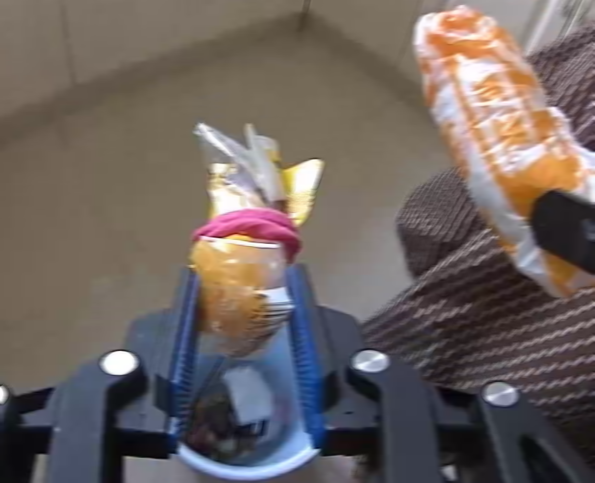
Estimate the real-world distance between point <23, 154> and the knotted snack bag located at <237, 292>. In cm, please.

roughly 104.0 cm

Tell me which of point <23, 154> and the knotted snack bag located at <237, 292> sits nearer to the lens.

the knotted snack bag located at <237, 292>

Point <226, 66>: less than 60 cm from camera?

nope

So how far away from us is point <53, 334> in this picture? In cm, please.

roughly 70.3 cm

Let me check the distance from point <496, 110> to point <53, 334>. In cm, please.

roughly 80.1 cm

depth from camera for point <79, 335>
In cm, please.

roughly 71.7 cm

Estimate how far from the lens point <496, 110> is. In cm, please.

roughly 13.0 cm

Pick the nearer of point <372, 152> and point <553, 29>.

point <553, 29>

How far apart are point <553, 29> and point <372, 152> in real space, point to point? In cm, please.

roughly 60.4 cm

